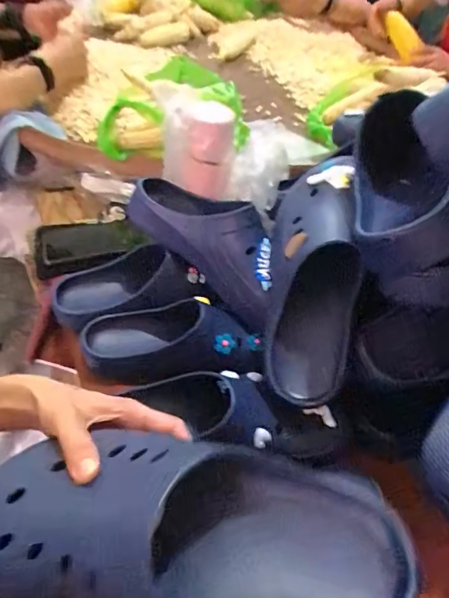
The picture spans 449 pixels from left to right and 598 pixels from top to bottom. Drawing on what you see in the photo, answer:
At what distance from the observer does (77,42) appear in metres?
1.07

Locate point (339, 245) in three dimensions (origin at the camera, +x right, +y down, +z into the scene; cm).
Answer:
(11.3, -5.2, 42.7)

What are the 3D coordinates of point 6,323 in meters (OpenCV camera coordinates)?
(-0.814, 0.091, 1.623)

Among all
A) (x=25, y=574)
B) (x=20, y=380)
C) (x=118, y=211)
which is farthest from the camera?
(x=118, y=211)

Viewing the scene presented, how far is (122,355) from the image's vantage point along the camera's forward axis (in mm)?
559

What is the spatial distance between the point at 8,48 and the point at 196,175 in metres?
1.02

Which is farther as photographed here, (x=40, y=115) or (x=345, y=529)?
(x=40, y=115)

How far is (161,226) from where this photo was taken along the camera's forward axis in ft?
1.98

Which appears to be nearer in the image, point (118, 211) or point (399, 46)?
point (118, 211)

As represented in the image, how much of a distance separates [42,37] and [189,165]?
927mm

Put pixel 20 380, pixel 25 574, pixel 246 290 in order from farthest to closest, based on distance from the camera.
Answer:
pixel 246 290, pixel 20 380, pixel 25 574

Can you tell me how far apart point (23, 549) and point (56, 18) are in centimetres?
121.7

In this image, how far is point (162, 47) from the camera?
1.45 meters

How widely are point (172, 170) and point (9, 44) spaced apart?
989 mm

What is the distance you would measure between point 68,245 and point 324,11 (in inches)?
51.60

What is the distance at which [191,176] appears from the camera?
2.164 feet

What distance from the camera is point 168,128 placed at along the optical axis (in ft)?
1.89

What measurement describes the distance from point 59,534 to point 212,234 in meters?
0.36

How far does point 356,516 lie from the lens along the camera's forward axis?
0.29 meters

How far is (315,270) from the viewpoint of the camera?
0.45m

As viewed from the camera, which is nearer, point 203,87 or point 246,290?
point 246,290

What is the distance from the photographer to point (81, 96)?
1051 millimetres

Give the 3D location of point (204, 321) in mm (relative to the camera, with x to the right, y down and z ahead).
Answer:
(-26, 29, 553)
